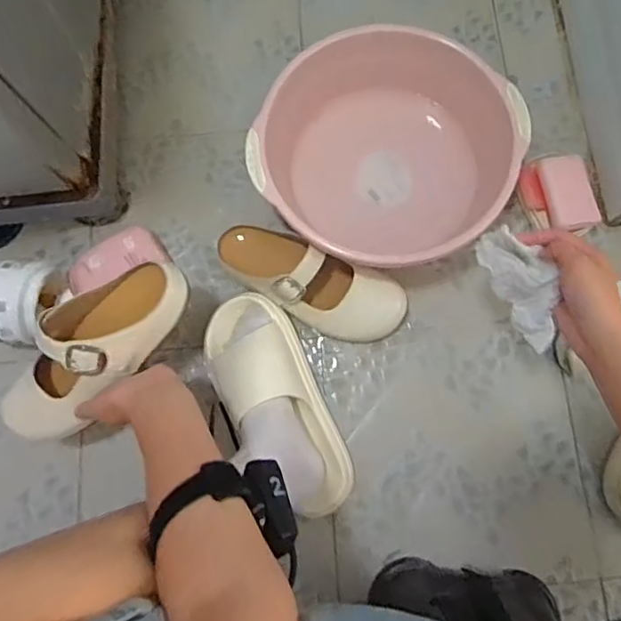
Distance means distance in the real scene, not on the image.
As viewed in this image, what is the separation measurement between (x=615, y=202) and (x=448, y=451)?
391mm

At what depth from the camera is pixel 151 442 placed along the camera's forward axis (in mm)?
509

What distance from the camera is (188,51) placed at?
81.4 centimetres

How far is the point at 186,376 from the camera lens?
0.739 m

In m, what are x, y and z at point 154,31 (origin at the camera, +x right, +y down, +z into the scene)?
(-0.237, -0.425, 0.822)

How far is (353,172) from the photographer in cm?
73.5

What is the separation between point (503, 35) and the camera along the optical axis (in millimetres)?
802

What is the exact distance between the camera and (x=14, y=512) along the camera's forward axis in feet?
2.434

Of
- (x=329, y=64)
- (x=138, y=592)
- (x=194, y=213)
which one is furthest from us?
(x=194, y=213)

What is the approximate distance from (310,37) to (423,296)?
1.427 feet

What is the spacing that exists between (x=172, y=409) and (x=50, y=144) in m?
0.313

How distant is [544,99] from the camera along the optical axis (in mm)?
783

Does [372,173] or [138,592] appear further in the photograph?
[372,173]

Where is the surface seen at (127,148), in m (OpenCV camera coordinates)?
(-0.258, -0.233, 0.794)

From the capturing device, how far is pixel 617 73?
645 mm

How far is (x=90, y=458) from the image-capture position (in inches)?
29.13

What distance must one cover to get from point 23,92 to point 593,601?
82.9 cm

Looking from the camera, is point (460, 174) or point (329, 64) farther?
point (460, 174)

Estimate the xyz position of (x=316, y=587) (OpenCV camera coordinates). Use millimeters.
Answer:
(10, 311, 701)

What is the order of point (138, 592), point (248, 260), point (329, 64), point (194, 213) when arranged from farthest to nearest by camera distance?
point (194, 213), point (248, 260), point (329, 64), point (138, 592)

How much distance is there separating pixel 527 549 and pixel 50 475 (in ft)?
1.916

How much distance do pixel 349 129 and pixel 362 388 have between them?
1.091ft

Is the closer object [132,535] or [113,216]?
[132,535]
